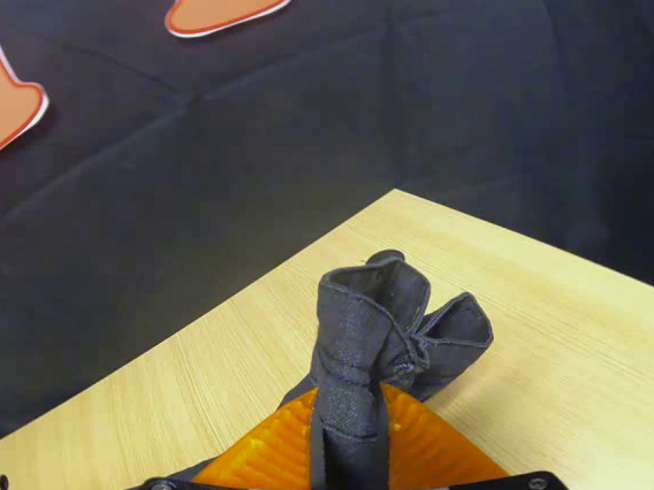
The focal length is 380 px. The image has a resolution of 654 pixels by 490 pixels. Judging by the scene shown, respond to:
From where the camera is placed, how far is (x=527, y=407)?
23.9cm

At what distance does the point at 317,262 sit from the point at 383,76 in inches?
13.47

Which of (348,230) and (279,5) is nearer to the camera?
(279,5)

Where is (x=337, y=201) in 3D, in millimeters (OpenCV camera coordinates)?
(17, -76, 573)

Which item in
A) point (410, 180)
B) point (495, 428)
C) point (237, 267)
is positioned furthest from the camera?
point (410, 180)

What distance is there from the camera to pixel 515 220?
0.71 metres

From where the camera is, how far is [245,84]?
41.3 centimetres

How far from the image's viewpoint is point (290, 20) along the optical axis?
39.9 cm

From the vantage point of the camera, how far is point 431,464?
0.277 ft

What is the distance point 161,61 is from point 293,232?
33.1 cm

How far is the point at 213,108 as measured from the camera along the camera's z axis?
1.332ft

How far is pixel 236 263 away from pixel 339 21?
1.400ft

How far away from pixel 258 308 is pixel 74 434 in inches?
14.66

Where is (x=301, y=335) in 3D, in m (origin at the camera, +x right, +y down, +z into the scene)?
(-0.030, 0.118, 0.414)

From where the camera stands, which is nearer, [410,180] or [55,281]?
[55,281]

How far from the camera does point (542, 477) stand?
62 mm

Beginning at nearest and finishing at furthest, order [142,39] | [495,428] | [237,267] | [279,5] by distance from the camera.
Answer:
[495,428]
[142,39]
[279,5]
[237,267]

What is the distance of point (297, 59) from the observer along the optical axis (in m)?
0.43

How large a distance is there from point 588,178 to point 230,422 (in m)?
0.76

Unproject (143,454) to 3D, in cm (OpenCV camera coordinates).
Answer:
(-21.5, 27.7, 32.4)

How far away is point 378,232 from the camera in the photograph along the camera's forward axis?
54.1cm

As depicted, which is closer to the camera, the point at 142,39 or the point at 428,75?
the point at 142,39

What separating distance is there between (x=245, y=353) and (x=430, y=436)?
353mm
